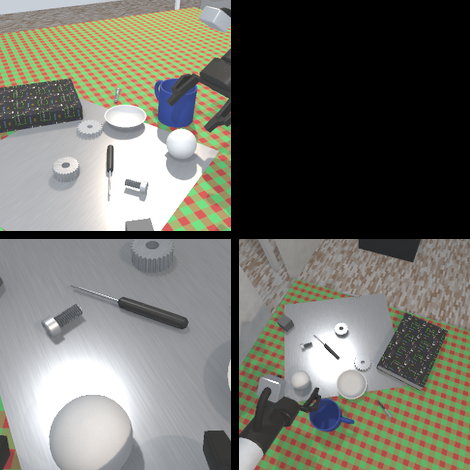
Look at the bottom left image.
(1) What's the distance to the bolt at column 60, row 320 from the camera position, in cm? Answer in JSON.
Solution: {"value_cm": 27.2}
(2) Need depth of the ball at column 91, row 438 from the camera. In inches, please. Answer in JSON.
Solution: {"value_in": 6.8}
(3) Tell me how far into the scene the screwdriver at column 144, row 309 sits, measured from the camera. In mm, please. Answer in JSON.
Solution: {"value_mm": 274}
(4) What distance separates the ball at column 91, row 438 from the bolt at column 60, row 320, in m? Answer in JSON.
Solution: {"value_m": 0.132}
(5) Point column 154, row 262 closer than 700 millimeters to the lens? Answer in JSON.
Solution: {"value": true}
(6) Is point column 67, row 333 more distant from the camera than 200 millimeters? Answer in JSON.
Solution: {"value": true}
